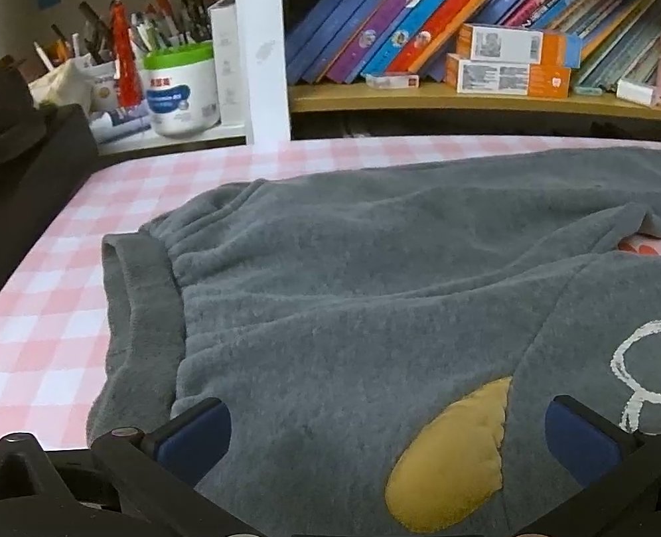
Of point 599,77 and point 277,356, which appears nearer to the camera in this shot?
point 277,356

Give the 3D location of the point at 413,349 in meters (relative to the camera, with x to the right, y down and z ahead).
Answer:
(0.036, 0.035, 0.211)

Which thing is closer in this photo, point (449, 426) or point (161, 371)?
point (449, 426)

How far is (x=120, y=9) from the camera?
1.438 ft

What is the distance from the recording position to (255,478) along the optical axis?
0.17m

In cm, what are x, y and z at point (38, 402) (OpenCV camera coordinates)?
(-15.1, 6.6, 21.4)

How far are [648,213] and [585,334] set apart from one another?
15.0 cm

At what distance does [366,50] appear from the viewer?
542mm

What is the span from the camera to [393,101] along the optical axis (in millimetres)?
516

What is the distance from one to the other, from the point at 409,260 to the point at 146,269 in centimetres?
14.7

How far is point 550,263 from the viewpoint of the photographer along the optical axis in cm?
25.3

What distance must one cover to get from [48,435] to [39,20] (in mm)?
752

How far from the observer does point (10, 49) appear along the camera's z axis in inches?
22.74

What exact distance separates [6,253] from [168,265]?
0.18 metres

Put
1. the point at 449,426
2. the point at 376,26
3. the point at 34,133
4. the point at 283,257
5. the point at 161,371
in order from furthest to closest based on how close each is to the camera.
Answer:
the point at 376,26
the point at 34,133
the point at 283,257
the point at 161,371
the point at 449,426

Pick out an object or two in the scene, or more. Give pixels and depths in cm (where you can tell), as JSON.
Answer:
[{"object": "pink-checked bench", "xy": [50, 288], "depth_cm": 30.1}, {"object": "grey trousers", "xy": [388, 288]}]

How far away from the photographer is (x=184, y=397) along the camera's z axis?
193 millimetres

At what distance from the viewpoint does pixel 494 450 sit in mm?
169
